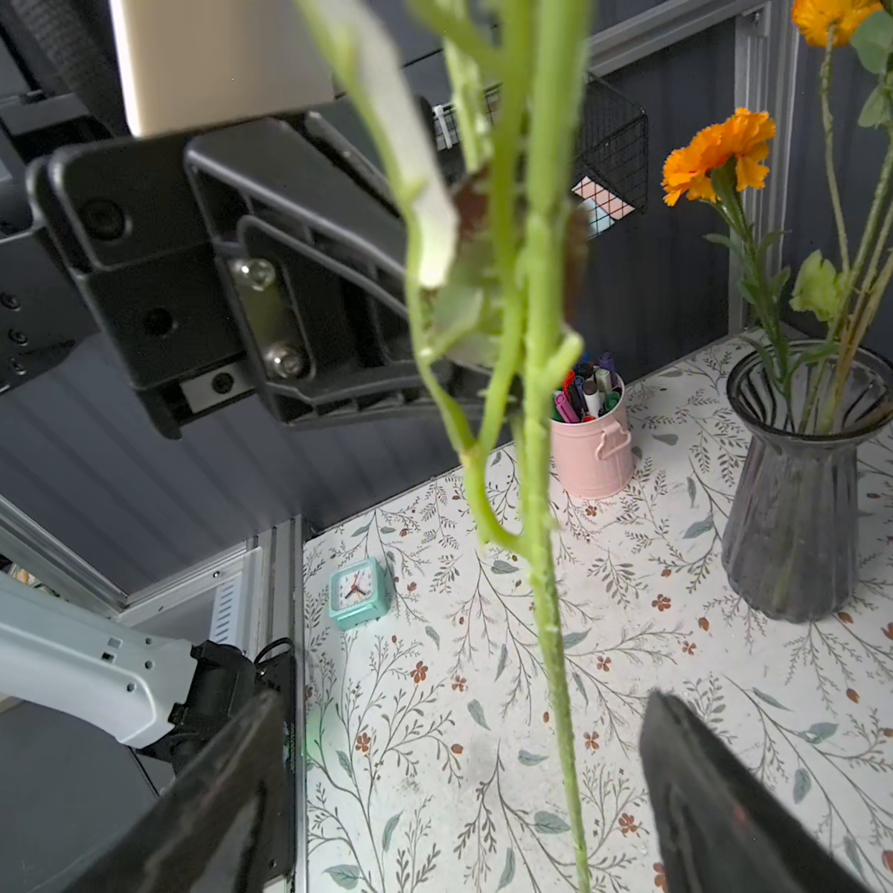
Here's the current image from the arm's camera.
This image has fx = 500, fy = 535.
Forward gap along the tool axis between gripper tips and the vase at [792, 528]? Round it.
~0.24 metres.

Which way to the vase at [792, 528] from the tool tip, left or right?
Right.

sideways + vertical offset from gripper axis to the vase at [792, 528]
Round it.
Right: 0.24 metres and down: 0.13 metres.

